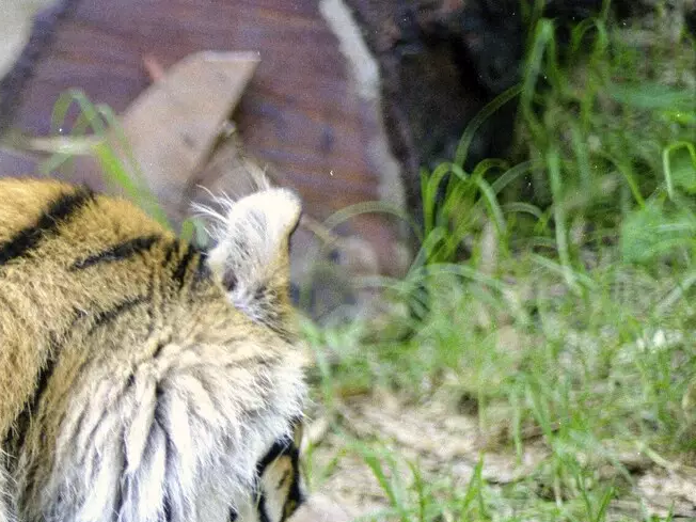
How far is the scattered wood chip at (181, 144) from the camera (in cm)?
403.2
